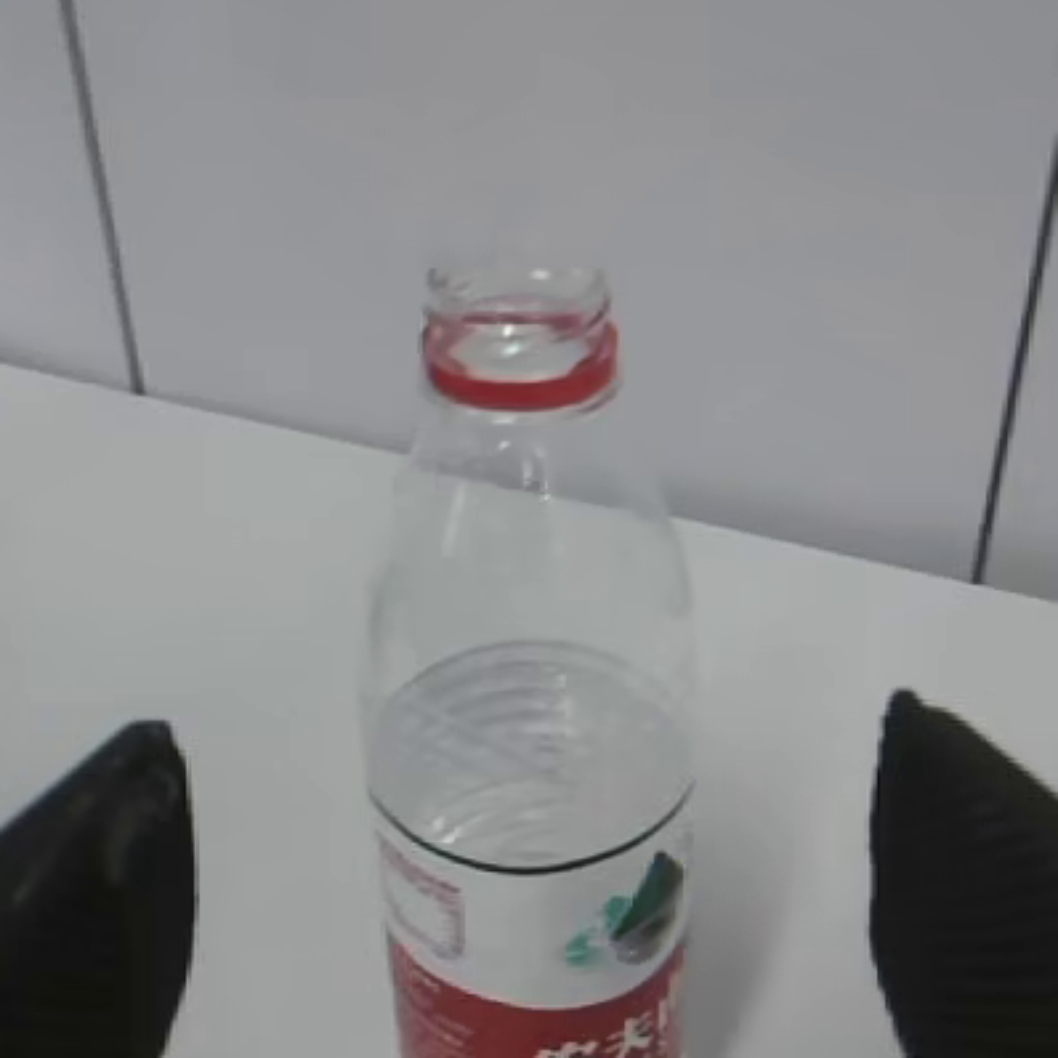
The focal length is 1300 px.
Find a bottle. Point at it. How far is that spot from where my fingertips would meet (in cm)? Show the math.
Where the fingertips would meet: at (533, 792), depth ~ 12.1 cm
Bottle: at (530, 620), depth ~ 21.6 cm
Forward = object depth - fingertip depth = 21.6 - 12.1 = 9.5 cm
Right of the fingertips ~ -0.2 cm
Down from the fingertips ~ -0.9 cm
Straight-line distance = sqrt(forward**2 + right**2 + down**2) = sqrt(9.5**2 + (-0.2)**2 + (-0.9)**2) = 9.5 cm
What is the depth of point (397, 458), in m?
0.609
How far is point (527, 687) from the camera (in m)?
0.220
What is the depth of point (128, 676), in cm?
47.0
